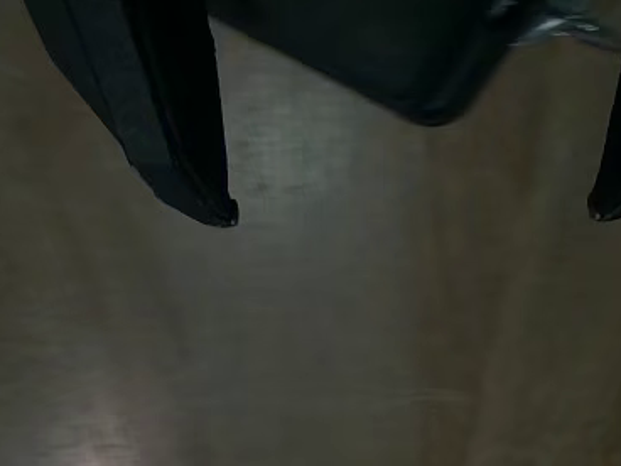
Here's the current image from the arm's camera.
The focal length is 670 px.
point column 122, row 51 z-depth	7.0 cm
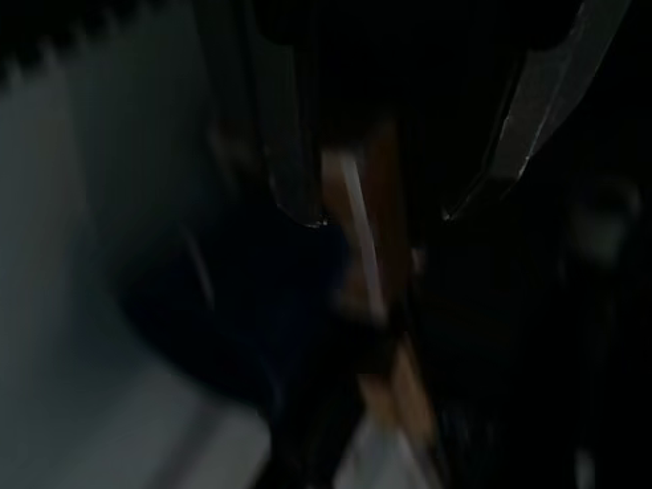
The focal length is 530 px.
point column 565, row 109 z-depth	7.3 cm
